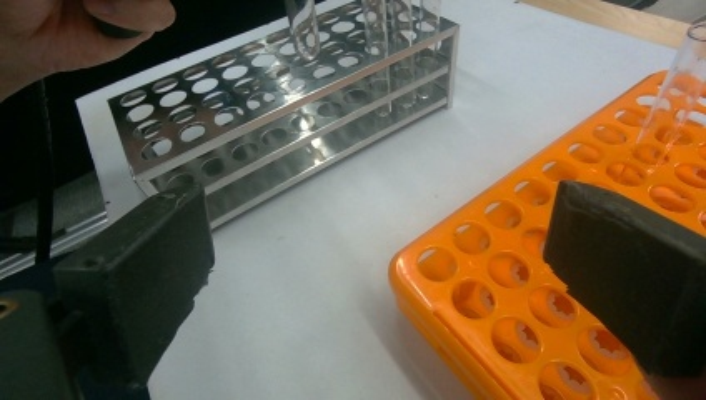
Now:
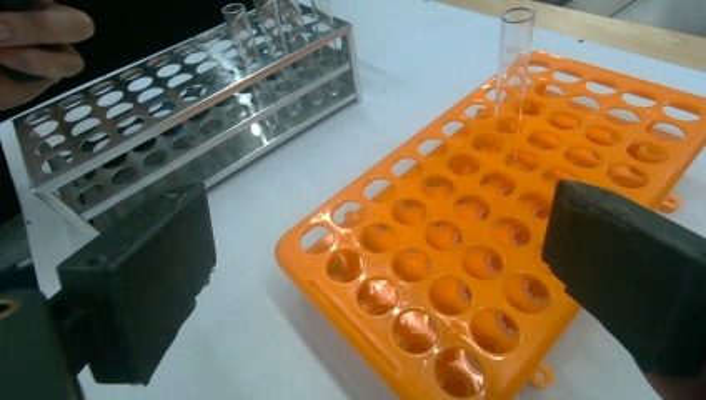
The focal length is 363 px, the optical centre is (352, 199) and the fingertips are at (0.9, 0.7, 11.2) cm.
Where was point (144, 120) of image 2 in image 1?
[240, 113]
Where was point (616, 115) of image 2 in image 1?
out of view
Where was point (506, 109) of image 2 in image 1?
[648, 135]
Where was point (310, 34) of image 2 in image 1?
[414, 32]
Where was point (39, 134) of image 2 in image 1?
[135, 117]
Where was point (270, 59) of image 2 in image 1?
[370, 57]
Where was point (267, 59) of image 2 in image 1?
[368, 56]
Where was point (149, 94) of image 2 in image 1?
[245, 84]
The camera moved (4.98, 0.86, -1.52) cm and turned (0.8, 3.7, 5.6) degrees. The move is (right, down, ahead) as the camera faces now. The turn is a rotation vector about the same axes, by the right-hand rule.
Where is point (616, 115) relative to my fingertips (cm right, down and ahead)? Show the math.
Same point in image 1: out of view, so can't triangulate
Estimated depth ≈ 21.4 cm
Right of the camera ≈ 15.8 cm
Down from the camera ≈ -5.0 cm
Offset = (right, down, depth) - fingertips = (15.8, -5.0, 21.4) - (0.9, 0.7, 11.2) = (14.9, -5.7, 10.2) cm
Between the fingers? no
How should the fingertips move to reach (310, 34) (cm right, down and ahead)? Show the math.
Same point in image 1: (414, 32)
Lens distortion: small
With the camera's turn undone = (414, 32) rotated by (-0.8, -3.7, -5.6) degrees = (374, 35)
Disparity in x = 374 - 310 = 64 px
Pixels from centre = 374 - 352 = 22 px
Depth = (focal length × move right - pixels from centre × move ahead) / disparity = (363 × 4.98 - 22 × (-1.52)) / 64 = (1807.74 - (-33.44)) / 64 = 1841.18 / 64 = 28.8 cm
Right of the camera = (x - centre x) × depth / focal length = (310 - 352) × 28.8 / 363 = -3.3 cm
Down from the camera = (y - centre y) × depth / focal length = (34 - 199) × 28.8 / 363 = -13.1 cm
Offset = (right, down, depth) - fingertips = (-3.3, -13.1, 28.8) - (0.9, 0.7, 11.2) = (-4.2, -13.8, 17.6) cm
Between the fingers? no
